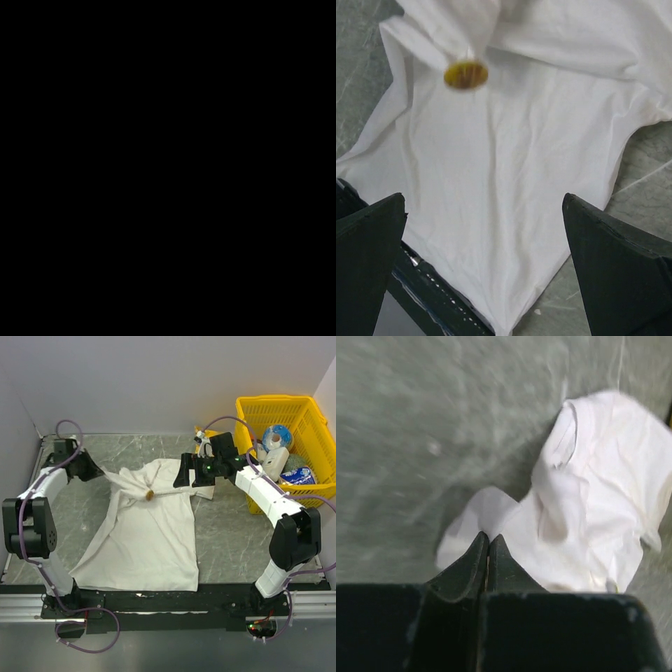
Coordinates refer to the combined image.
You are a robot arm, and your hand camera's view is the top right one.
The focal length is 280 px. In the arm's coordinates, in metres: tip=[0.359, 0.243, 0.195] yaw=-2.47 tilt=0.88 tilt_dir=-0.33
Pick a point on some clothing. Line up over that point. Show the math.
Clothing: at (544, 154)
Where the gripper would land: (579, 161)
Offset right in the image ≈ -0.041 m
Offset up in the image ≈ 0.005 m
Image right, in the arm's axes = (cos(yaw), sin(yaw)) = (cos(-2.47), sin(-2.47)) = (-0.783, -0.622)
Image up, in the arm's axes = (-sin(yaw), cos(yaw)) = (0.622, -0.783)
Move = offset right * image right + offset up * image up = -0.041 * (-0.783, -0.622) + 0.005 * (0.622, -0.783) = (0.035, 0.022) m
Target = tip + move = (0.359, 0.243) + (0.035, 0.022) = (0.394, 0.265) m
Distance to move = sqrt(0.035^2 + 0.022^2) = 0.041 m
Already lined up (within 0.02 m)? 0.041 >= 0.02, so no
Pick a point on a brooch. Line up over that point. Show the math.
Brooch: at (465, 75)
Where the gripper would land: (579, 161)
Offset right in the image ≈ -0.100 m
Offset up in the image ≈ 0.088 m
Image right, in the arm's axes = (cos(yaw), sin(yaw)) = (cos(-2.47), sin(-2.47)) = (-0.783, -0.622)
Image up, in the arm's axes = (-sin(yaw), cos(yaw)) = (0.622, -0.783)
Move = offset right * image right + offset up * image up = -0.100 * (-0.783, -0.622) + 0.088 * (0.622, -0.783) = (0.133, -0.007) m
Target = tip + move = (0.359, 0.243) + (0.133, -0.007) = (0.492, 0.236) m
Distance to move = sqrt(0.133^2 + (-0.007)^2) = 0.133 m
Already lined up (within 0.02 m)? 0.133 >= 0.02, so no
